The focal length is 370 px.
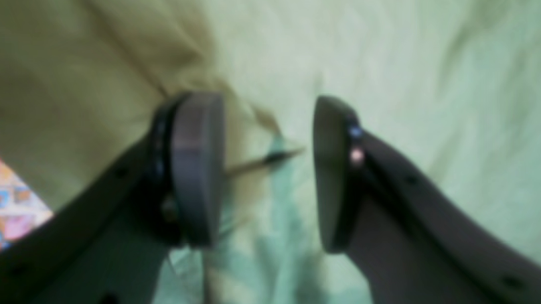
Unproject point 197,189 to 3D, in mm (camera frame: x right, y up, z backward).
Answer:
(-18, -9, -89)

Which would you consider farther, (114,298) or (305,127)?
(305,127)

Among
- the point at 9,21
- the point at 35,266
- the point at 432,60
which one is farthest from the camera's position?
the point at 432,60

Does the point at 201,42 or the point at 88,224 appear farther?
the point at 201,42

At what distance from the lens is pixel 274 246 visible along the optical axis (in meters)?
0.20

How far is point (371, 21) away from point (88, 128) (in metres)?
0.16

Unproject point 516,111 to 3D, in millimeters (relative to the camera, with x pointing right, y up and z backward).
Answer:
(152, 25, -230)

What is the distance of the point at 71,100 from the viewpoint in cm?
17.3

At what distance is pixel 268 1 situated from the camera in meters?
0.19

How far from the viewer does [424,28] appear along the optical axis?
0.690 feet

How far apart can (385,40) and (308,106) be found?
0.06 meters

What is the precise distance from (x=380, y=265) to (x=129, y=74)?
147mm

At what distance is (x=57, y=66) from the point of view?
170 mm

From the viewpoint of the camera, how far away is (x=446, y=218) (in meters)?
0.07

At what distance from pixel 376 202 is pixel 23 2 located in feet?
0.58

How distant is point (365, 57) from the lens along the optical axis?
0.20 meters

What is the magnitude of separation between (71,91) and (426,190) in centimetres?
16.4

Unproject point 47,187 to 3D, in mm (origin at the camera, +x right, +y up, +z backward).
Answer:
(-108, -17, -175)

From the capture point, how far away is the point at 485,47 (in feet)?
0.72

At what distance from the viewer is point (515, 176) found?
0.767 feet

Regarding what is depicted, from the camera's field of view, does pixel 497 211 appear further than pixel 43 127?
Yes

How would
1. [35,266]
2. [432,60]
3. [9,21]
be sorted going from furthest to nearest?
[432,60] > [9,21] > [35,266]

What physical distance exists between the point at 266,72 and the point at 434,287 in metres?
0.15
